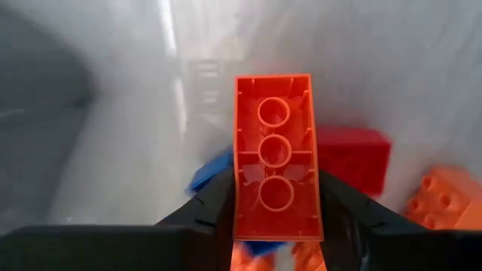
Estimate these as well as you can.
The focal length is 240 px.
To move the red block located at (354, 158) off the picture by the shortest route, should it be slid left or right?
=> right
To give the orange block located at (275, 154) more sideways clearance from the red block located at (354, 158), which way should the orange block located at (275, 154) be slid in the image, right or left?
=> left
